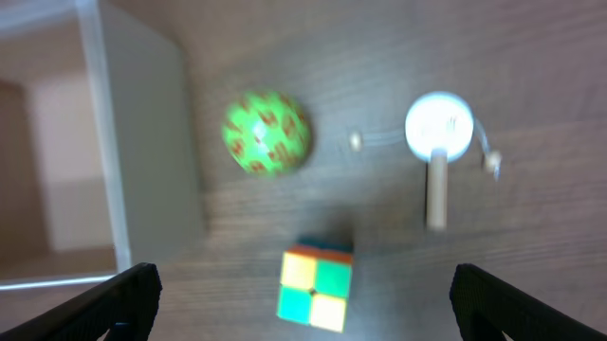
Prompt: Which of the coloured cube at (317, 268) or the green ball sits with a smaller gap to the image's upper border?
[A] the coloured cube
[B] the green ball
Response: B

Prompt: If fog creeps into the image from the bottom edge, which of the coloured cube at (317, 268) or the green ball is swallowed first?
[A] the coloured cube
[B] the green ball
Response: A

